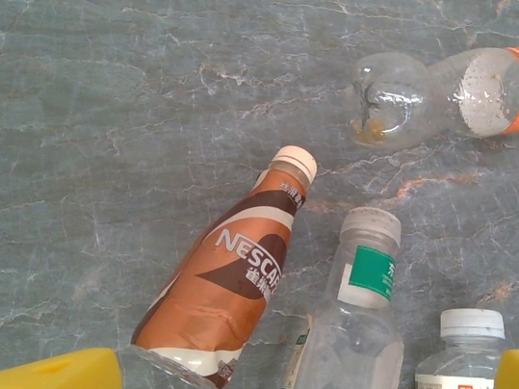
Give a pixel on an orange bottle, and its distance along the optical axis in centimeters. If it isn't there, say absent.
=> (481, 87), 28 centimetres
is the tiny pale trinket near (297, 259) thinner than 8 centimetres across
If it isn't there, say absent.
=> absent
